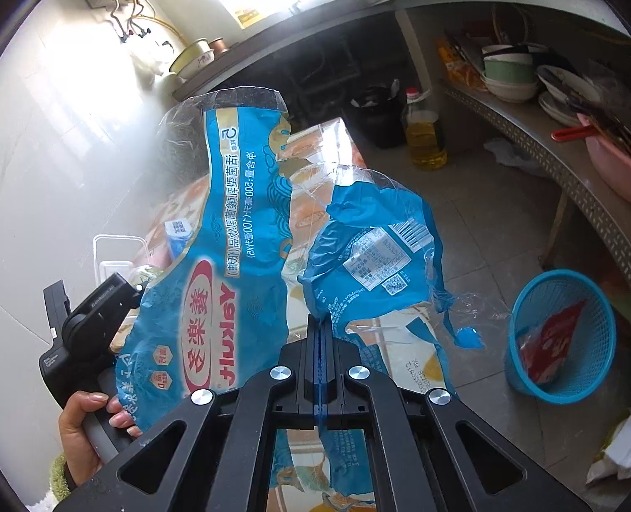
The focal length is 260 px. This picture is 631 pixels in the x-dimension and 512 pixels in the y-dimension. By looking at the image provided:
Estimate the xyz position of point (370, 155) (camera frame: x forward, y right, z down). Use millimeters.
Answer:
(1219, 280, -518)

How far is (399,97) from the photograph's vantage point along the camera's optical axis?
1012mm

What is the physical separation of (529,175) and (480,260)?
0.499m

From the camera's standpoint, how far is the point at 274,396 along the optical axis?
0.067 metres

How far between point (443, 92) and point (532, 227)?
2.002ft

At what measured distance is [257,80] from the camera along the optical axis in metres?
1.253

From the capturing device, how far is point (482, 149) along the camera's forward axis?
36.07 inches

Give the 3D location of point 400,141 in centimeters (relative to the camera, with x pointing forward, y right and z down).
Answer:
(113.3, 42.2, -57.8)

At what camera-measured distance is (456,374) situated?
506 mm

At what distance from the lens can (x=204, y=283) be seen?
0.391 ft

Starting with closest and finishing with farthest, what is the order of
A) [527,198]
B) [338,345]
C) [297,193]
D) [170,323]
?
1. [338,345]
2. [170,323]
3. [297,193]
4. [527,198]

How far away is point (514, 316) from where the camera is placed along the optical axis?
347mm

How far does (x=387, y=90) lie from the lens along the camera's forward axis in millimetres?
1047

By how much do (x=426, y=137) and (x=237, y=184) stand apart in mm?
1033

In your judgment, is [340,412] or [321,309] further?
[321,309]

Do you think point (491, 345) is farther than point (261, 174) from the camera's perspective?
Yes

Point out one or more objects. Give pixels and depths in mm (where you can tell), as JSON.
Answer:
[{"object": "blue mesh basket", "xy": [561, 332]}, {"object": "blue plastic Yakult wrapper", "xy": [241, 245], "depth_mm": 126}, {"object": "oil bottle", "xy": [424, 133], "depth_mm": 897}]

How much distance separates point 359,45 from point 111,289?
1509mm
